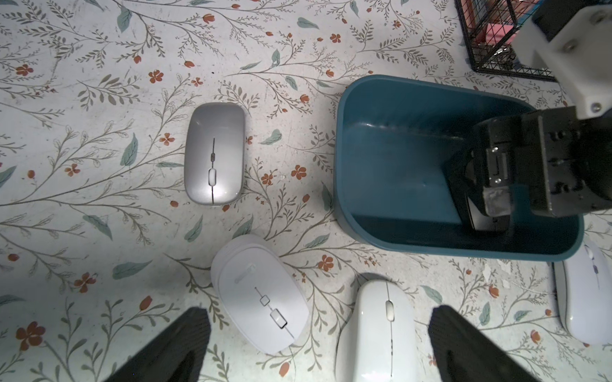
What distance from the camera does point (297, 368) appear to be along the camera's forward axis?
0.21m

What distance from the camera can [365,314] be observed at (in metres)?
0.21

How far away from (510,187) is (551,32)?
103mm

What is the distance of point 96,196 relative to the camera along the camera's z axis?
0.772ft

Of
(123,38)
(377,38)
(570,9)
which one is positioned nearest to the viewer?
(570,9)

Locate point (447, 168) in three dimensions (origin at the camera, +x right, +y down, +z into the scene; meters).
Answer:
(0.176, -0.026, 0.284)

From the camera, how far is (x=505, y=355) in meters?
0.07

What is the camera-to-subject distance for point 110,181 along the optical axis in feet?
0.79

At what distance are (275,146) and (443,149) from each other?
0.695 feet

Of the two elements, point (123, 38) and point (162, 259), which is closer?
point (162, 259)

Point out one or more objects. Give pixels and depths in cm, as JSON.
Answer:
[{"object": "white mice", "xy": [259, 294], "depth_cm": 19.9}]

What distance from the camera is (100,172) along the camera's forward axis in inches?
9.52

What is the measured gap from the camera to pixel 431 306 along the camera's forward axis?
23.9 centimetres

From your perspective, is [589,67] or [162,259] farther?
[162,259]

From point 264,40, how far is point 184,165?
0.635 feet

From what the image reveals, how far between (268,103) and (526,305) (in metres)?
0.36

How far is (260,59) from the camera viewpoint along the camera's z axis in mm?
302

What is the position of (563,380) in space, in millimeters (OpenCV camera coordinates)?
(263, 181, 232)
